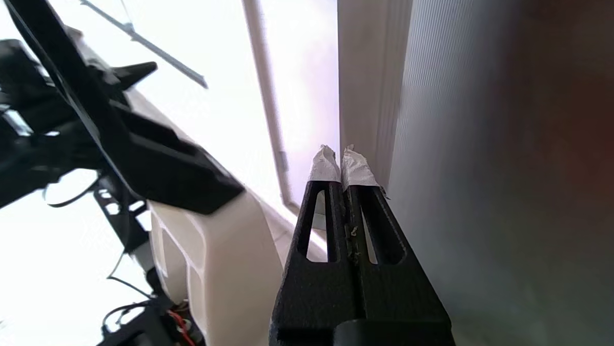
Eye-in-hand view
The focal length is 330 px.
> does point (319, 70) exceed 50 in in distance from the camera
No.
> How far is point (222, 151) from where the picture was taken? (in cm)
Maybe 167.6 cm.
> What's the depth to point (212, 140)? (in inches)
Depth: 67.1 in.
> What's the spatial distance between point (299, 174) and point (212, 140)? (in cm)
About 71.3 cm.
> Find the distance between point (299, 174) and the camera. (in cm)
Roughly 118.5 cm.
